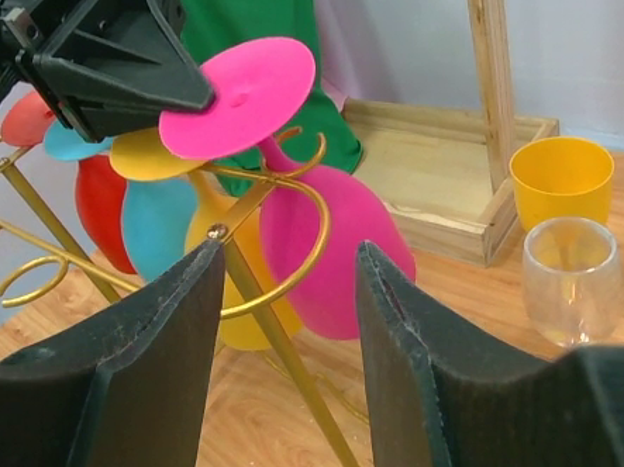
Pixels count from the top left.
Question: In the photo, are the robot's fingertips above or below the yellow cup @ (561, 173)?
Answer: below

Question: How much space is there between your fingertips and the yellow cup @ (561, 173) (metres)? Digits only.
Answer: 0.425

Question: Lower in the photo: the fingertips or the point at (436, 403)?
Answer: the point at (436, 403)

